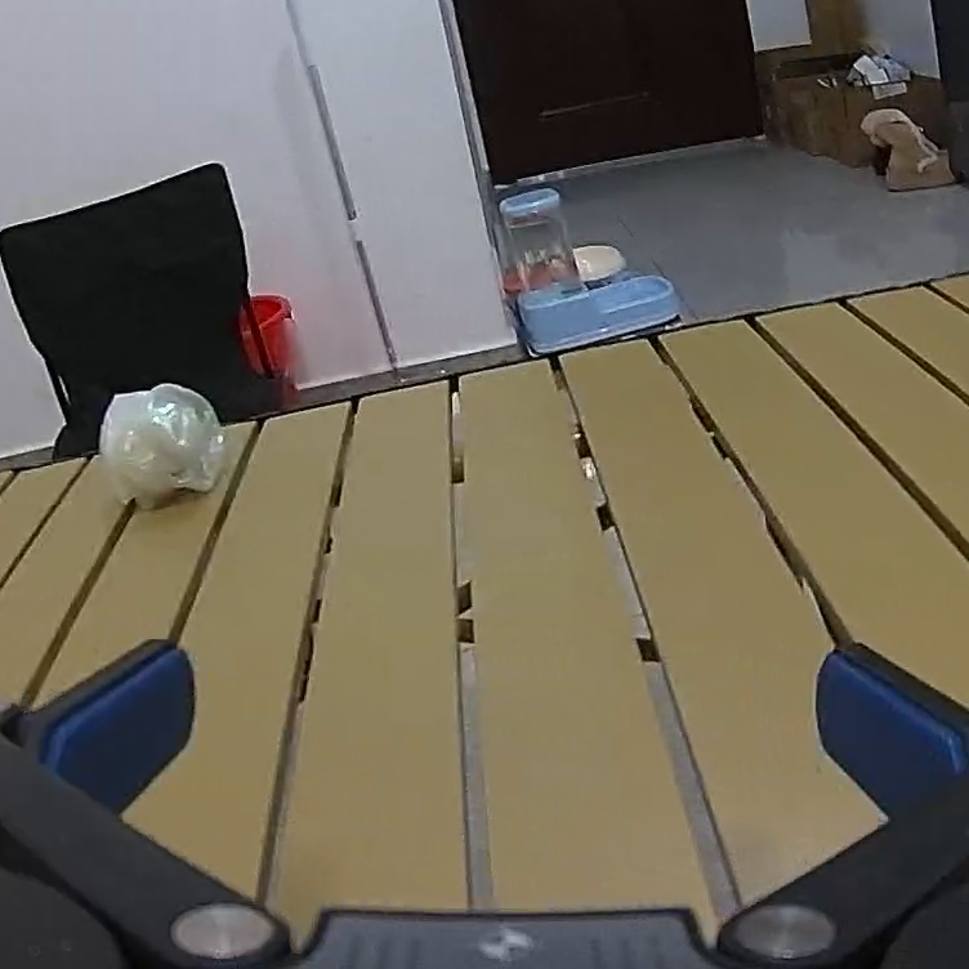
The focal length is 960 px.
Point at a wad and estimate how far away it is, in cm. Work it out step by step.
Location: (163, 443)
Endpoints: (149, 390), (174, 497)
Size in pixels = √((174 - 149)² + (497 - 390)²) = 110 px
Actual size ≈ 5.6 cm
Distance = focal length × actual size / size in pixels = 960 × 5.6 / 110 = 48.9 cm
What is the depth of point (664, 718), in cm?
27.1
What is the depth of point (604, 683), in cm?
29.1
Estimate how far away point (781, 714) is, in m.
0.26
